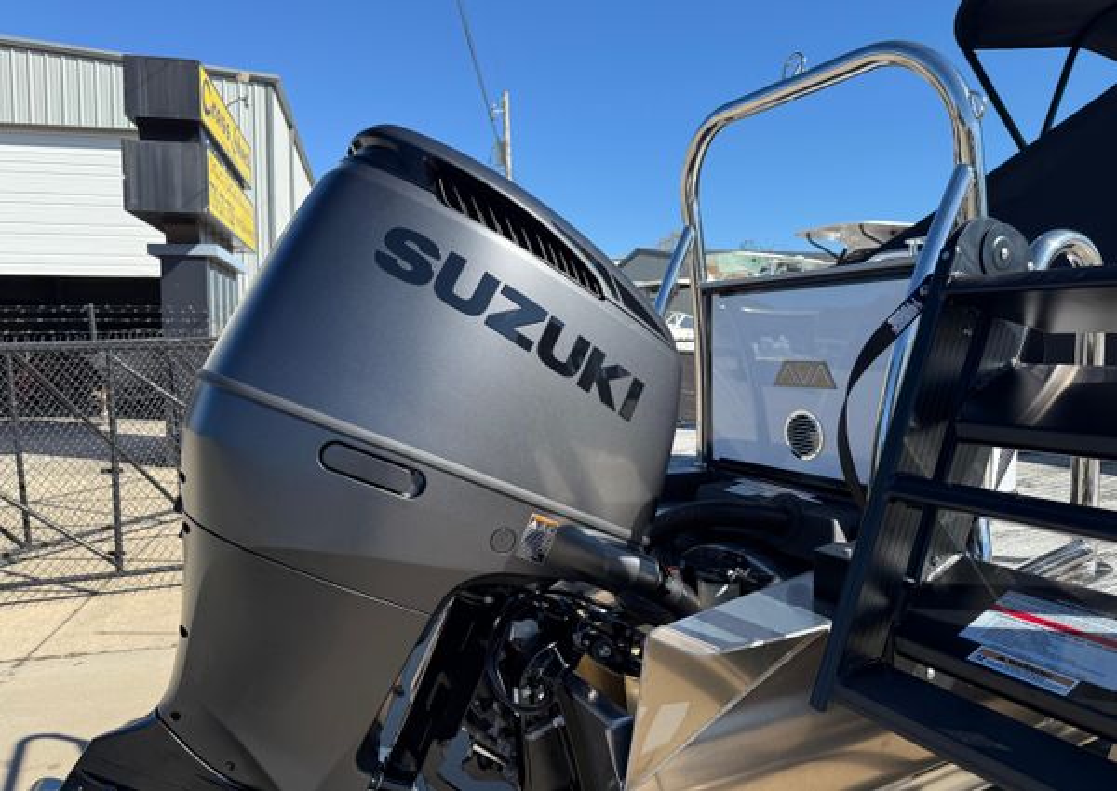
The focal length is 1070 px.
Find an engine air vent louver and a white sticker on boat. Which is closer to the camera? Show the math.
Engine air vent louver: at (511, 224), depth: about 155.6 cm
White sticker on boat: at (1022, 670), depth: about 117.7 cm
Comparison: 117.7 < 155.6
Closer: white sticker on boat
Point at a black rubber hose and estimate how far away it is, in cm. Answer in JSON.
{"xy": [619, 570], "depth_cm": 148.7}
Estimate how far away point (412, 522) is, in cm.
141.7
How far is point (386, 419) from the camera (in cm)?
142.9
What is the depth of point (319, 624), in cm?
140.7
